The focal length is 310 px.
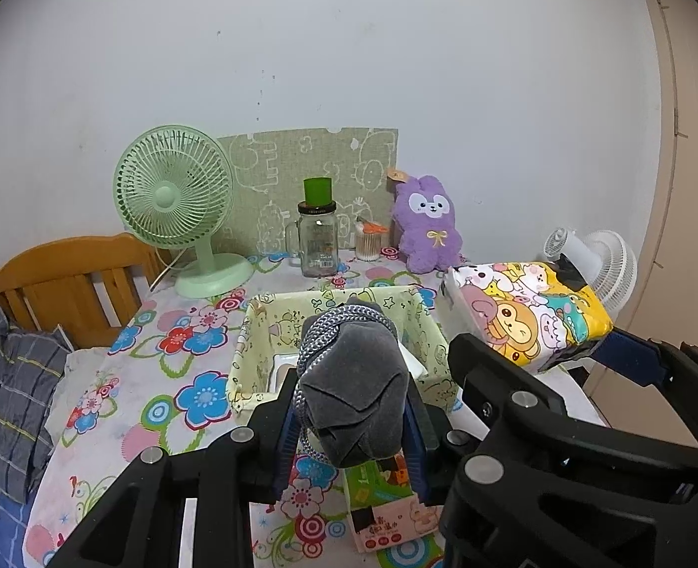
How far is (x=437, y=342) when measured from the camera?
277 millimetres

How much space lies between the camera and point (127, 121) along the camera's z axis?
0.503m

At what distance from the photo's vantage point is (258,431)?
78 mm

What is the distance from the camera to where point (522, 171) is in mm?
679

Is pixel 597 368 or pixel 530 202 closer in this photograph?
pixel 530 202

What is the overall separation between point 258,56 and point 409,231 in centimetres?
50.0

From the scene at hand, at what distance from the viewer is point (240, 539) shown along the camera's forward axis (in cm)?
4.1

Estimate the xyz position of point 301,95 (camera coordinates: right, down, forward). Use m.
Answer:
(-0.100, -0.400, 0.555)

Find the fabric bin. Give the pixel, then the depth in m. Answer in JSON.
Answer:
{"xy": [249, 319], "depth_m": 0.309}

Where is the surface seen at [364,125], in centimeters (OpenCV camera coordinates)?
(3.4, -34.5, 60.3)

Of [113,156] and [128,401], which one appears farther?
[113,156]

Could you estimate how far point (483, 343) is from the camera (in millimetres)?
94

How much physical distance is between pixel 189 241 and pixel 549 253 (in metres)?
0.810

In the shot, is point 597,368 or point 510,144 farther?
point 597,368

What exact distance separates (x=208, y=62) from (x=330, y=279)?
554 millimetres

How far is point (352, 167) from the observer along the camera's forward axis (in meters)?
0.645

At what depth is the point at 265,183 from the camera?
639 millimetres

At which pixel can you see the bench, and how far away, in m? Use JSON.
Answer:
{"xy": [110, 428], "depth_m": 0.263}

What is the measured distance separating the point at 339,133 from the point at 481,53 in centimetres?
41.2
